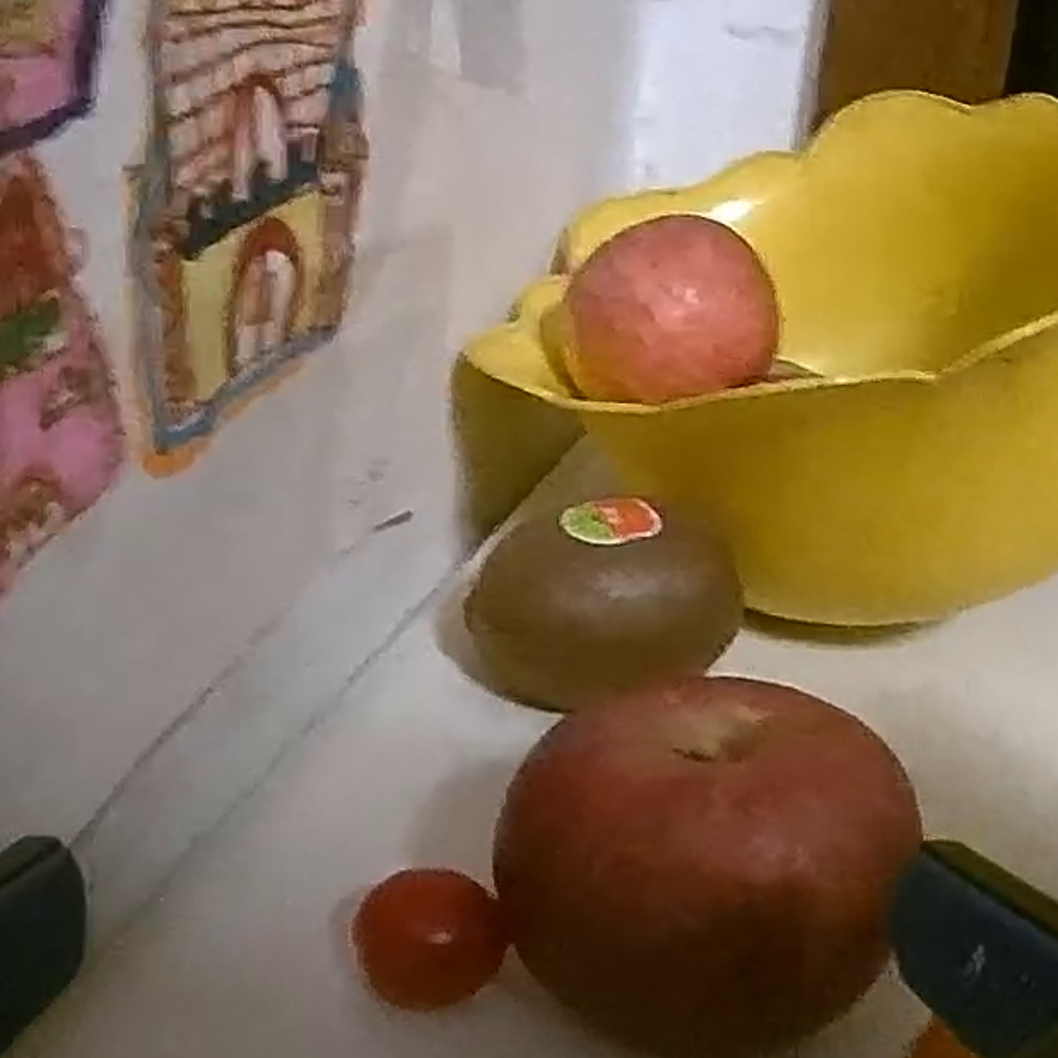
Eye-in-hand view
Imagine looking back at the camera from the far side of the scene. Would the small red fruit at (x=426, y=927) be on your left or right compared to the brown kiwi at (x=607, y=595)?
=> Right.
Explaining to a person looking back at the camera: is the small red fruit at (x=426, y=927) on their left or right relative to the brown kiwi?
=> Right.
To spot the yellow bowl at (x=976, y=270) near the beginning of an edge-to-edge sweep of the photo, should the sweep begin at the right or left edge?
=> Right.
Taking the top-left corner as the origin, which would have the maximum y pixel coordinate, the small red fruit at (x=426, y=927) or the brown kiwi?
=> The small red fruit.
If you spun the picture half a turn, which of the brown kiwi or the small red fruit at (x=426, y=927) would sit higher in the frame?
=> The small red fruit.
